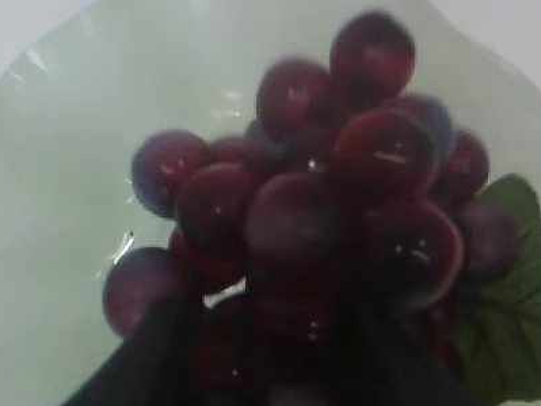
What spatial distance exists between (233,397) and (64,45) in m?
0.24

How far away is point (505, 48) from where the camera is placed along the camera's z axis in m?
0.28

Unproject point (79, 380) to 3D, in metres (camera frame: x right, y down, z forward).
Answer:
(-0.078, 0.072, 0.276)

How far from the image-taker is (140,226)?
284mm

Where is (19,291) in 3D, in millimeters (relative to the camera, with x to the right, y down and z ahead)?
(-107, 38, 287)

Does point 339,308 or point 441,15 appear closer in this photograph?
point 339,308

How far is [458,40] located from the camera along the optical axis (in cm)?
28.5

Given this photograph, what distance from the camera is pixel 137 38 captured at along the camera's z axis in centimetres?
29.7

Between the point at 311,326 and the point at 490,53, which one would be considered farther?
the point at 490,53

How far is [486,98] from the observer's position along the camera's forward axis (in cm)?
27.8

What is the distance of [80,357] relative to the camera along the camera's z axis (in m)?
0.28

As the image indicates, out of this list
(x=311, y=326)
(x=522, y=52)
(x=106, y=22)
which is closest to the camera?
(x=311, y=326)

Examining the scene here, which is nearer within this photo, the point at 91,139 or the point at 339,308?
the point at 339,308

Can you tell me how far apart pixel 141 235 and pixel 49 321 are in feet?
0.17

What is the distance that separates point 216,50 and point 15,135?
0.324 ft

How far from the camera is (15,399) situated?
27.9 centimetres

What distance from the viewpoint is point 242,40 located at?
29.1cm

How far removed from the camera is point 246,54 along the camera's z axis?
0.29 m

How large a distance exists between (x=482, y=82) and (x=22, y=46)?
0.681 feet

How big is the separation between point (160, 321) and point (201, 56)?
0.659 ft

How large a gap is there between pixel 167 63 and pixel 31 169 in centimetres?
7.7

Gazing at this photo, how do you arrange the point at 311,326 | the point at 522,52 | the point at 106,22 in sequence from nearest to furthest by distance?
the point at 311,326 → the point at 522,52 → the point at 106,22

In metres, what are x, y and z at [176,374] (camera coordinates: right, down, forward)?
(-0.014, 0.025, 0.098)
